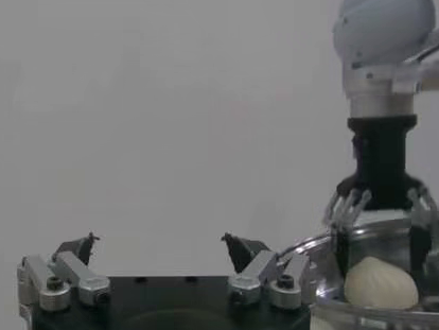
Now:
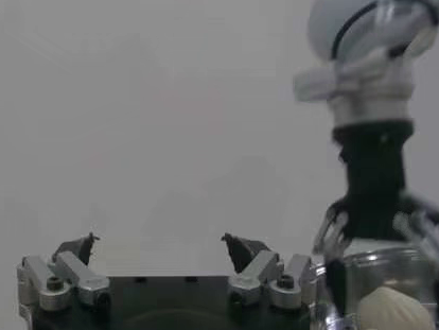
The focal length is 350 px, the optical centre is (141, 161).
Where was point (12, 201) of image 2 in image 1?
[10, 185]
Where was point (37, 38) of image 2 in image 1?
[30, 23]
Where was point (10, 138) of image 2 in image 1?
[6, 124]
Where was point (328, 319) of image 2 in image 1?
[318, 291]
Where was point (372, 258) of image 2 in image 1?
[360, 231]
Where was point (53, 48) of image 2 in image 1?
[46, 33]
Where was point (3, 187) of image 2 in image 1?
[1, 172]
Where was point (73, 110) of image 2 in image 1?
[68, 95]
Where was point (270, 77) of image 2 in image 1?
[263, 59]
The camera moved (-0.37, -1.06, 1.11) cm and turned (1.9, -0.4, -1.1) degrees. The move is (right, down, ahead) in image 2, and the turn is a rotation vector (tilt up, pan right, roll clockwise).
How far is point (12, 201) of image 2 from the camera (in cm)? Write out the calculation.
Same point in image 1: (10, 185)
Lens distortion: small
Without the rotation = (10, 185) rotated by (-1.9, 0.4, 1.1) degrees = (12, 194)
Shift in y = 194 - 201 = -7 px, too small to triangulate
Depth by eye: about 66.5 cm
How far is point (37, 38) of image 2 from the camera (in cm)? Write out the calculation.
Same point in image 1: (30, 23)
Lens distortion: small
Without the rotation = (30, 23) rotated by (-1.9, 0.4, 1.1) degrees = (37, 34)
Shift in y = 34 - 38 = -4 px, too small to triangulate
Depth by eye: about 66.2 cm
